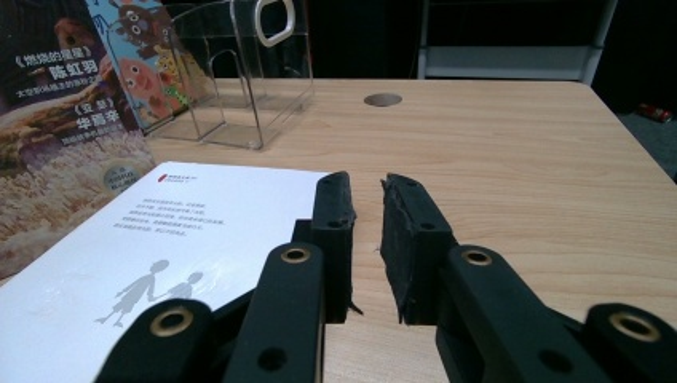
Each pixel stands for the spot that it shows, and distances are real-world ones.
The spot at pixel (152, 278) and the spot at pixel (583, 291) are 23 centimeters apart.
The spot at pixel (152, 278) has a depth from the camera of 17 centimeters.
Between the spot at pixel (494, 281) and the spot at pixel (542, 63), the one that lies farther from the camera is the spot at pixel (542, 63).
The spot at pixel (535, 244) is at a depth of 22 centimeters.
Taking depth into account, the spot at pixel (636, 297) and the spot at pixel (494, 281) are 18 centimeters apart.
Relative to the camera, the spot at pixel (636, 297) sits at a depth of 18 centimeters.
